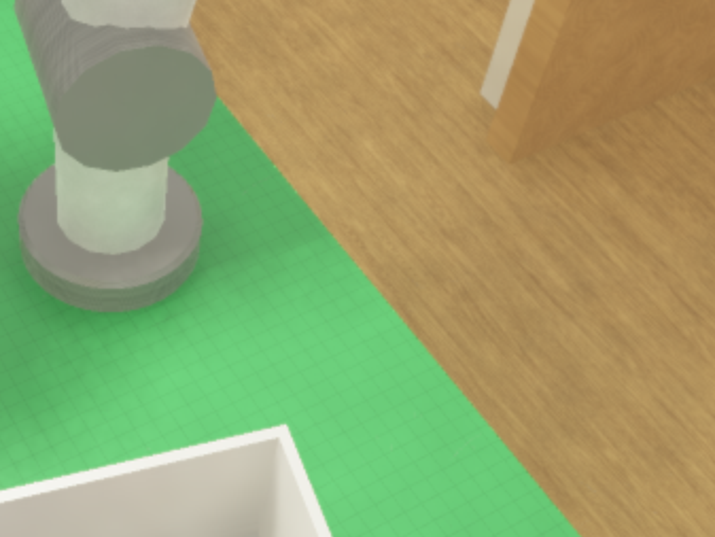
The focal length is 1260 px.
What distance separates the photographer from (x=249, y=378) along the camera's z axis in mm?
867

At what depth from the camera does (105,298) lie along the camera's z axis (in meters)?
0.86

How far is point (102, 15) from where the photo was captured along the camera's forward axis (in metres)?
0.72

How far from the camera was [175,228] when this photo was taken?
0.90 metres

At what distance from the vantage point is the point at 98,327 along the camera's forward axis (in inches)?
34.35
